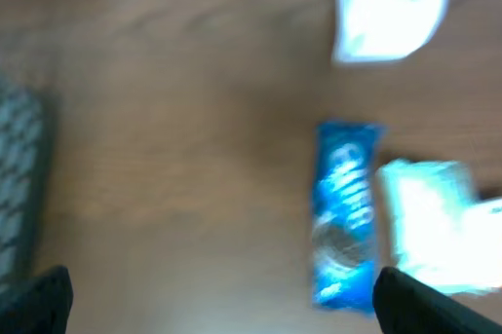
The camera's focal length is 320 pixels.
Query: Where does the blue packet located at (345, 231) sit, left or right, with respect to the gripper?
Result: Right
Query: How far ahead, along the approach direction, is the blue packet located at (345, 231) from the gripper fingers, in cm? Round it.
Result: About 18 cm
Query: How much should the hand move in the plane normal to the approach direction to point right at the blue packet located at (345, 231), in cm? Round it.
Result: 12 cm to the right, 11 cm down
